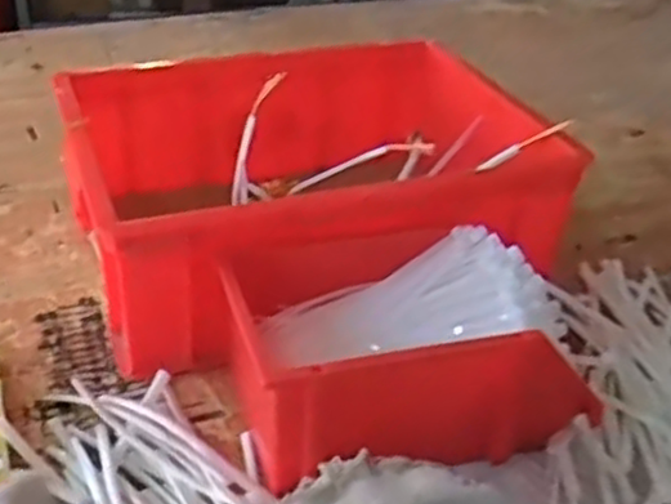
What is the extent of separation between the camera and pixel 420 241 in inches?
28.37

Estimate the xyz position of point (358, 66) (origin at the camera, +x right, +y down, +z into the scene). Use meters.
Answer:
(0.026, -0.214, 1.032)

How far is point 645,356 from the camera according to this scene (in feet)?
2.550

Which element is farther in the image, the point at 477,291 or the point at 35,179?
the point at 35,179

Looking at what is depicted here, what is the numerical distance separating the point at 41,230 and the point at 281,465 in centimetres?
43.8

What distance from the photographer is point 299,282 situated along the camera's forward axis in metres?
0.693

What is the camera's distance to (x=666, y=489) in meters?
0.652

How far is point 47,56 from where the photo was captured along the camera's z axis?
1370mm

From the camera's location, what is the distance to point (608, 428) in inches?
27.37

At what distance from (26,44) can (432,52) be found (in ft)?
2.392

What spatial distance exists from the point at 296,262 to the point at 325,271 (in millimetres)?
24

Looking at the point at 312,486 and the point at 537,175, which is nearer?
the point at 312,486

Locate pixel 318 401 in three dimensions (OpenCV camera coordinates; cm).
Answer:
(-1.1, 9.4, 56.4)

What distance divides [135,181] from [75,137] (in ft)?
0.719

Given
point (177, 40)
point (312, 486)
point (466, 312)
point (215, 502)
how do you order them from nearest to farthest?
point (312, 486), point (215, 502), point (466, 312), point (177, 40)

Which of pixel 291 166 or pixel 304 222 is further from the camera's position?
pixel 291 166

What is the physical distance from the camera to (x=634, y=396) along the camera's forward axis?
722 mm

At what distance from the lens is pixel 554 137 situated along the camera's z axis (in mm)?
898

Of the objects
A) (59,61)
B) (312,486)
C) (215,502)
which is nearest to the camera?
(312,486)

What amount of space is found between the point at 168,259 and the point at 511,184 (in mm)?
400

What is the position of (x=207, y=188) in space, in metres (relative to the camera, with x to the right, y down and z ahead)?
(-0.142, -0.071, 0.991)

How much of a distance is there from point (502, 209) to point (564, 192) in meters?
0.074

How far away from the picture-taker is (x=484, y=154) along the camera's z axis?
953 millimetres
